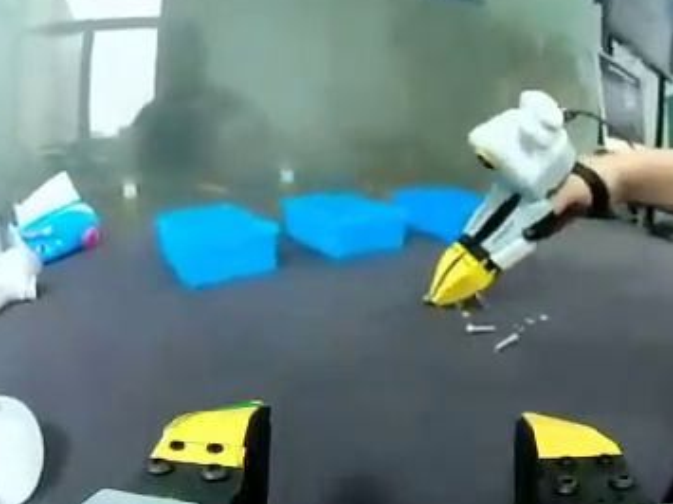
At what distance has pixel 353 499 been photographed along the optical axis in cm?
16.3

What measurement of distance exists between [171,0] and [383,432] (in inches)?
27.47

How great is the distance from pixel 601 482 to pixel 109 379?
29.0 cm

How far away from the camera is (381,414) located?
225 millimetres

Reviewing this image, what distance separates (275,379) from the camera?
260mm

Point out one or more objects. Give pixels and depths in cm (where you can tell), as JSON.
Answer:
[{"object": "glass wall", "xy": [291, 12]}, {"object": "blue bins", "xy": [218, 241], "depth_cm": 40.7}]

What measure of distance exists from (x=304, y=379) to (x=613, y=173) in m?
0.31

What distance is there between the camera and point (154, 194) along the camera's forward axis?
2.093ft

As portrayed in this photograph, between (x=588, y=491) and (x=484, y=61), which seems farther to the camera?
(x=484, y=61)

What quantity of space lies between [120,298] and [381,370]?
28.5 cm

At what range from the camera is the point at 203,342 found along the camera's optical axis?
0.31 metres

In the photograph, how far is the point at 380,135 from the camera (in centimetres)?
81.7

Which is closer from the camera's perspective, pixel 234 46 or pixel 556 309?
pixel 556 309

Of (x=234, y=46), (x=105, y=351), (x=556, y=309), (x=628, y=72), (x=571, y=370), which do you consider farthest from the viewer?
(x=628, y=72)

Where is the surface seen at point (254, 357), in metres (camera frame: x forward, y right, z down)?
(0.286, -0.062, 0.077)

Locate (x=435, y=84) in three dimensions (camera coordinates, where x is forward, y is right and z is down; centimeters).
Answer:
(84.4, 21.7, -38.6)

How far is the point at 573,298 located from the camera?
37.0 cm

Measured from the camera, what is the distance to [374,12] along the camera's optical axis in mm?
723
